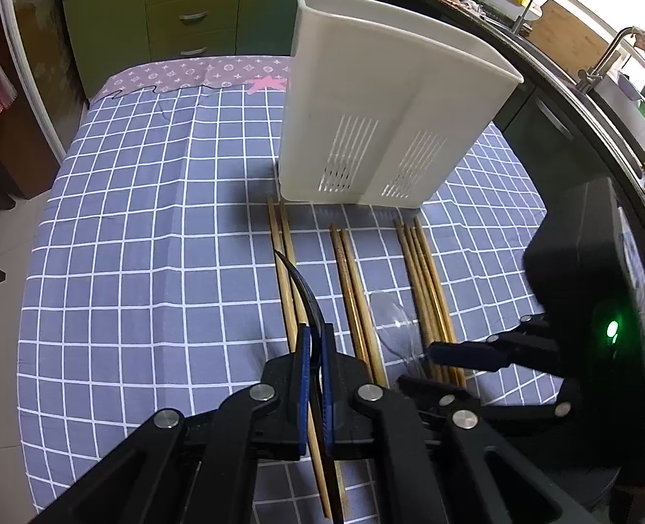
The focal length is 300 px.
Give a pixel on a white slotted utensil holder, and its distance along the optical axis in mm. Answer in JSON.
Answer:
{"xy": [385, 129], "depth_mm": 178}

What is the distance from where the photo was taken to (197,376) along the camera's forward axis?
172 millimetres

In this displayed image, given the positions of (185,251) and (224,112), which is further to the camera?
(224,112)

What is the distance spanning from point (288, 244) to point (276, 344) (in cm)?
7.4

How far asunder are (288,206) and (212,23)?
155.1 cm

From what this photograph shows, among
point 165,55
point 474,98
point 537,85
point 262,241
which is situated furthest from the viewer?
point 165,55

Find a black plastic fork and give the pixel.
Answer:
(304, 289)

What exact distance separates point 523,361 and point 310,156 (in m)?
0.19

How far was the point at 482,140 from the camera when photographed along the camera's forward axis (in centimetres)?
36.9

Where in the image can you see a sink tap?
(605, 57)

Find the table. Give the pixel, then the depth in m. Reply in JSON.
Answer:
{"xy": [144, 232], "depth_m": 0.207}

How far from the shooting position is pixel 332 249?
23.5cm

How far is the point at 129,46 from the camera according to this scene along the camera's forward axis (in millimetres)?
977

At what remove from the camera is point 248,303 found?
0.20 meters

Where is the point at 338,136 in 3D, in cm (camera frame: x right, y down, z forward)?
(1.0, -8.0, 18.1)

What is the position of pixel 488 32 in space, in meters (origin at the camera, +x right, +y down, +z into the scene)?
(0.479, -0.648, 0.576)

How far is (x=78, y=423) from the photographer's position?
0.13m

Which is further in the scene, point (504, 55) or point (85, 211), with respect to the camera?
point (504, 55)

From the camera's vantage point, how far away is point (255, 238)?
225mm

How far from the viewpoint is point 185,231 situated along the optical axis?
0.21 meters

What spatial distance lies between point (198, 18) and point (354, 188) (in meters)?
1.54
